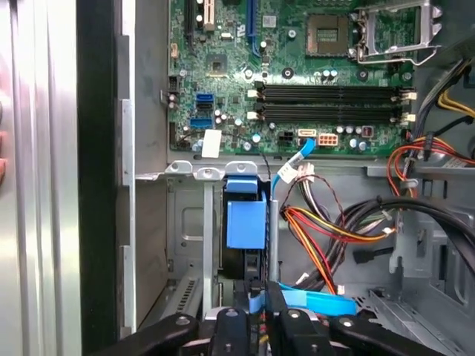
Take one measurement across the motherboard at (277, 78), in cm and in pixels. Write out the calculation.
Real size ~ 24.4 cm
Endpoints: (168, 78), (412, 78)
Size in the image = 412 - 168 = 244 px
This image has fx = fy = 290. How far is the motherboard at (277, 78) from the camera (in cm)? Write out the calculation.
Depth = focal length * real size / size in the image = 290 * 24.4 / 244 = 29.0 cm
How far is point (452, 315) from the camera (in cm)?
23.5
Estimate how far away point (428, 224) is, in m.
0.259
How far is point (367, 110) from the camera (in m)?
0.291
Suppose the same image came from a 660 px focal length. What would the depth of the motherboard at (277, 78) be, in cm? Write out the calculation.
Depth = focal length * real size / size in the image = 660 * 24.4 / 244 = 66.0 cm
